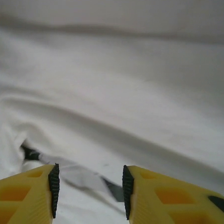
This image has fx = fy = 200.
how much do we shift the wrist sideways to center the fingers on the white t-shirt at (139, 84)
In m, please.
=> Right: 0.036 meters
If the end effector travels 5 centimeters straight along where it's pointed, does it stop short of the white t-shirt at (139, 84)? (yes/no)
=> Yes
